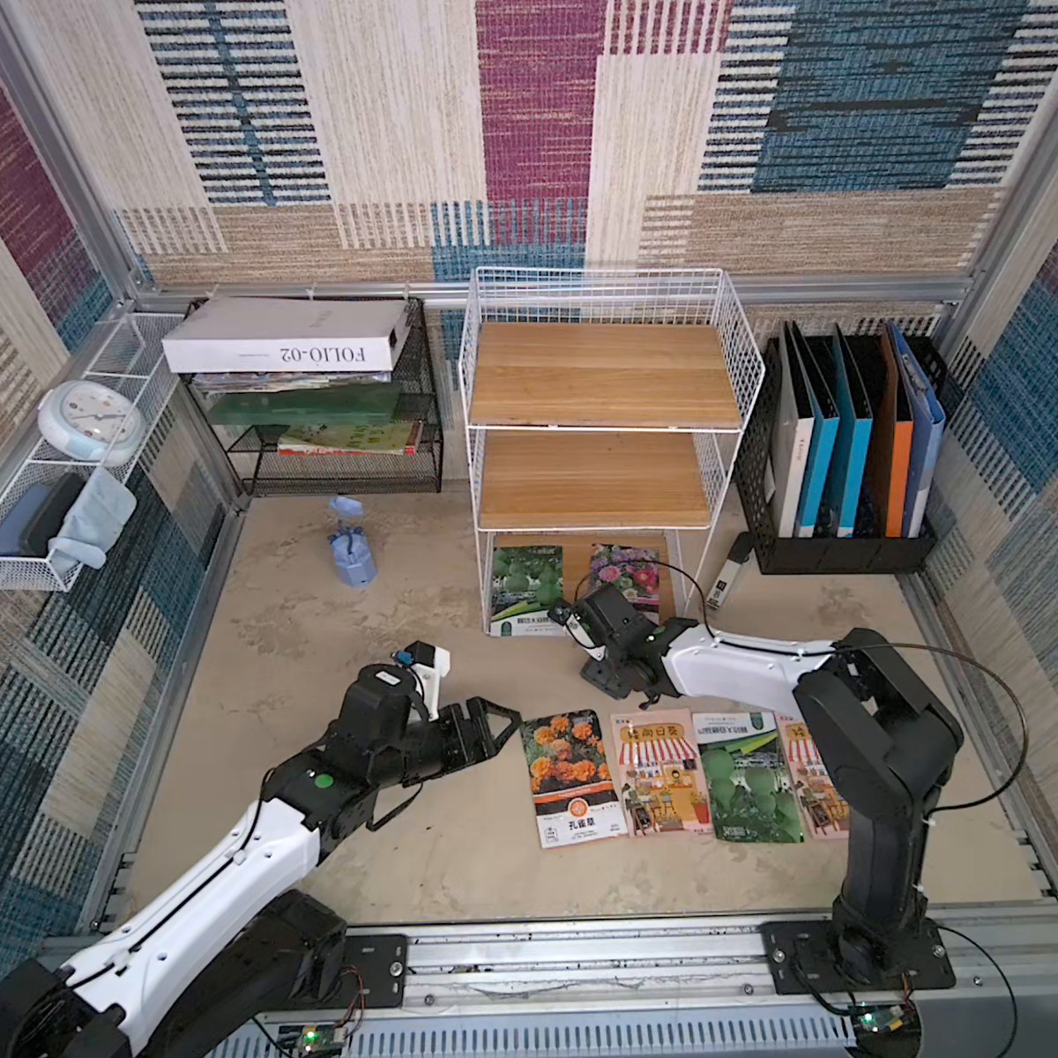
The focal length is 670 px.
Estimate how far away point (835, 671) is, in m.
0.552
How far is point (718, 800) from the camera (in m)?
0.866
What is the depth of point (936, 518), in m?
1.096
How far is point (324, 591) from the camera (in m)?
1.085
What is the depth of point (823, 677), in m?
0.526
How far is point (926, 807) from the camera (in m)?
0.540
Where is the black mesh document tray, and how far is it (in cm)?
(259, 472), 114.3 cm
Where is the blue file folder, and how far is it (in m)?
(926, 417), 0.881 m
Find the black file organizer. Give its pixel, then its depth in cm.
(837, 439), 90.3 cm
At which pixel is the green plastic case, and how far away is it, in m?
(371, 406), 1.016 m
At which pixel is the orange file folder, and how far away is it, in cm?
(898, 489), 98.8 cm
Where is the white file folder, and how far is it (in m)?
(796, 425), 0.884 m
